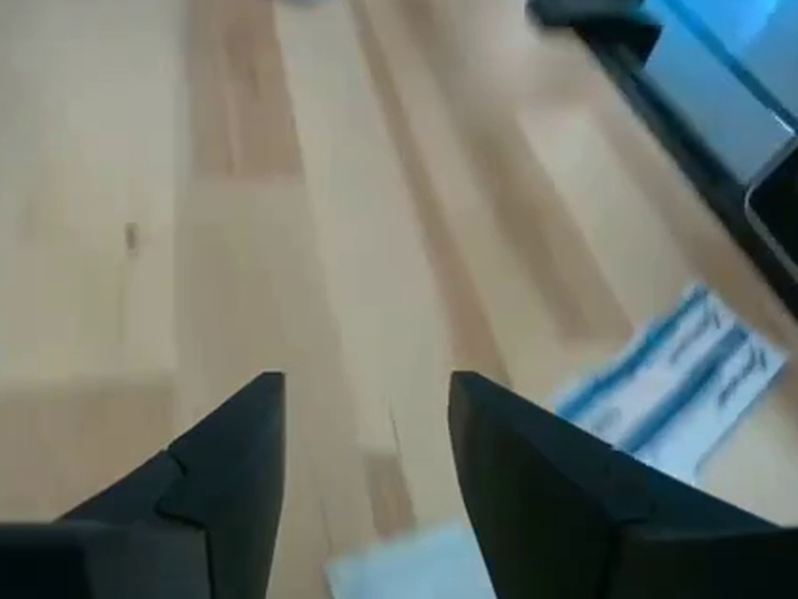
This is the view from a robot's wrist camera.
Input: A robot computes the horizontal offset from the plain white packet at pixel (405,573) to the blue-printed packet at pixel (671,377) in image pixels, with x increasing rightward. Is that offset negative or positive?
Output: positive
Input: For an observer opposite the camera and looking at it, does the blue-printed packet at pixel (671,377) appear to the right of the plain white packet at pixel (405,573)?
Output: no
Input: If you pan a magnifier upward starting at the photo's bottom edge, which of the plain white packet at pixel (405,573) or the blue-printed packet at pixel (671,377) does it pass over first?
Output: the plain white packet
